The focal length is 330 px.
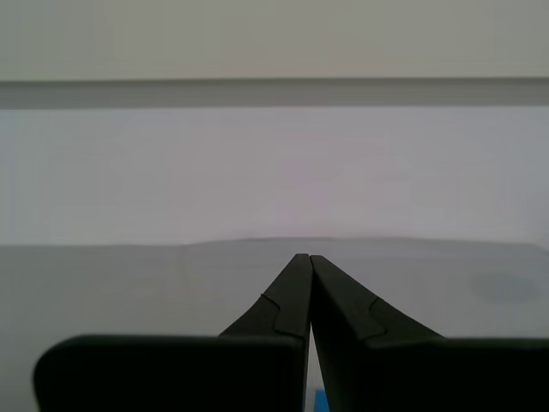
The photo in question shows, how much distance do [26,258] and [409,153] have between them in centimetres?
59.0

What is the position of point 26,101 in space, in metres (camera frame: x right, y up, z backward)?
(-0.334, 0.139, -0.432)

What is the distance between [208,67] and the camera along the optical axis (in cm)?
38.7

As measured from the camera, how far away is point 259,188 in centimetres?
48.3

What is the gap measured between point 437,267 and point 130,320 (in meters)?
0.439

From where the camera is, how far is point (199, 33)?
366 mm

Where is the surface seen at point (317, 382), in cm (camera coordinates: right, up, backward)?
(4.4, -20.2, -38.2)

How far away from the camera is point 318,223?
0.508 metres

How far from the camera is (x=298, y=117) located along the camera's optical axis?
442 millimetres

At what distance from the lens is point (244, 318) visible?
0.205ft

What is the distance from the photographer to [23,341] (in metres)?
0.413

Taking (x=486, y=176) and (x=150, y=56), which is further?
(x=486, y=176)

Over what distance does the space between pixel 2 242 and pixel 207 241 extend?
0.324 meters

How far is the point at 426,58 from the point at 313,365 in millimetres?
385

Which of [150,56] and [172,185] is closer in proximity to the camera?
[150,56]

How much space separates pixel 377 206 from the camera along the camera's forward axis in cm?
49.1

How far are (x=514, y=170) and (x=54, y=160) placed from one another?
0.652 metres

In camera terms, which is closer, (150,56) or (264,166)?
(150,56)

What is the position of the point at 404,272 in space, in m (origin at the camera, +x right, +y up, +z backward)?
(0.183, -0.095, -0.486)

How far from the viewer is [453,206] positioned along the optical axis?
1.600ft

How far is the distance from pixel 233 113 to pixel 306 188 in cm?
14.5
